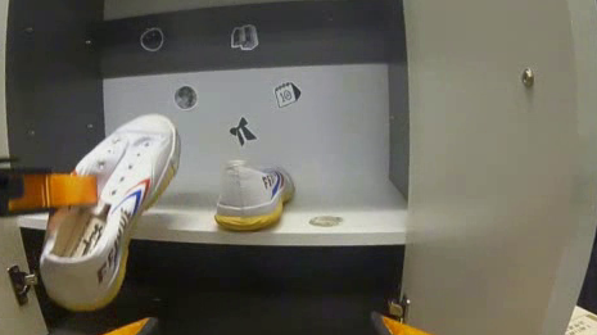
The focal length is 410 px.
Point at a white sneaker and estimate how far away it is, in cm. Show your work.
Position in the image: (257, 186)
Edges: (221, 192), (284, 204)
Apparent size = √((284 − 221)² + (204 − 192)²) = 64 px
Actual size ≈ 6.5 cm
Depth = focal length × actual size ÷ apparent size = 410 × 6.5 ÷ 64 = 41.6 cm
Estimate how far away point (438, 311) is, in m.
0.27
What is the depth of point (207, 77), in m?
0.64
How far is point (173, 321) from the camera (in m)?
0.55
